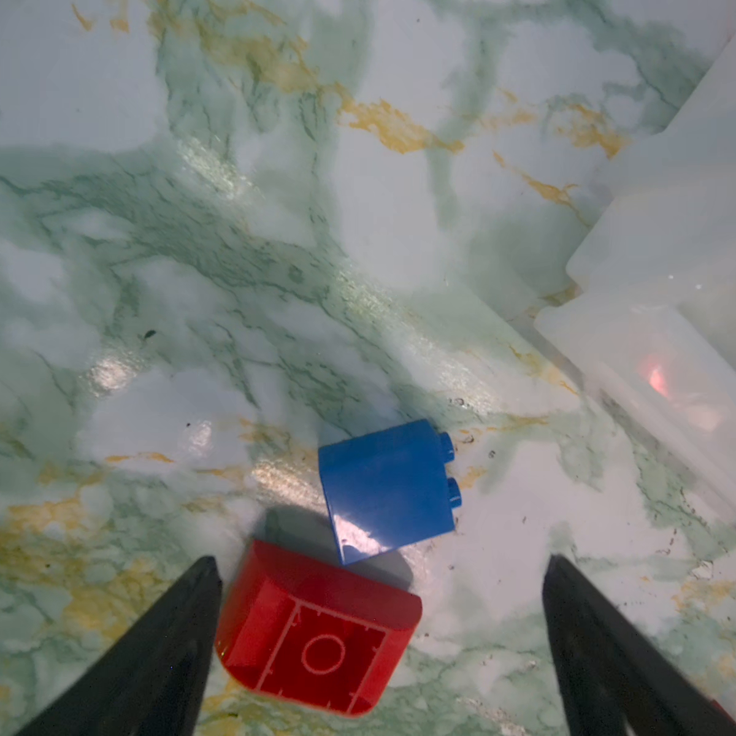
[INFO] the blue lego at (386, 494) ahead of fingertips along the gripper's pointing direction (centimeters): 3.4
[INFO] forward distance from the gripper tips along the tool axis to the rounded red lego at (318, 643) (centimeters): 1.4
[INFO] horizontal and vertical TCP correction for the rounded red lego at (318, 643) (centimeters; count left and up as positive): [1.8, -4.8]
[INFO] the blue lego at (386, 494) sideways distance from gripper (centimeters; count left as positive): -0.4
